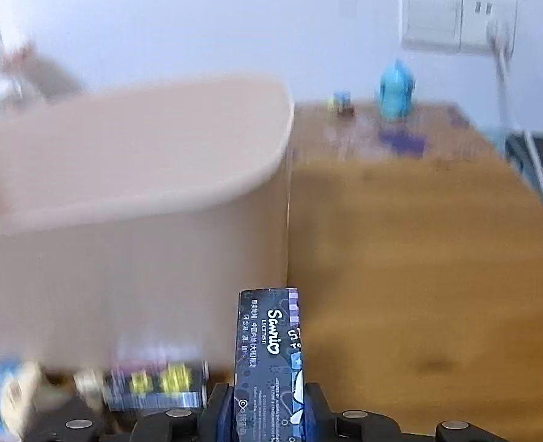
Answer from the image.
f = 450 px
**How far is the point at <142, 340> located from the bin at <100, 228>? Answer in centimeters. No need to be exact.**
7 cm

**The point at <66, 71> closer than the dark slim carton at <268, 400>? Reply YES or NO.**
NO

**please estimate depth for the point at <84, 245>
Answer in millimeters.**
180 mm

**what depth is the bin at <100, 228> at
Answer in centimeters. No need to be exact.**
18 cm

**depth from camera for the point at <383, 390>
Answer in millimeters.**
230 mm

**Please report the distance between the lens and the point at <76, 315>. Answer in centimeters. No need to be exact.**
20 cm

